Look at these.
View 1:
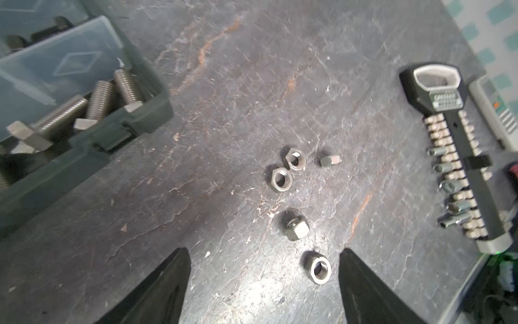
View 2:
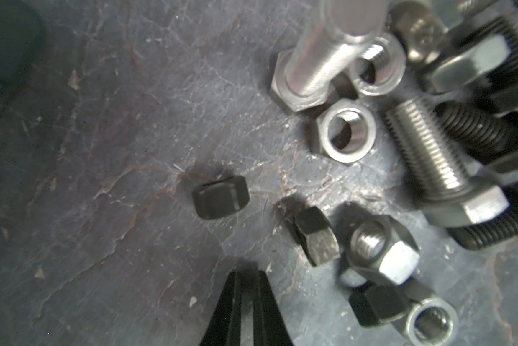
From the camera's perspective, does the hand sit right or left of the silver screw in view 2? left
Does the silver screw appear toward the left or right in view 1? left
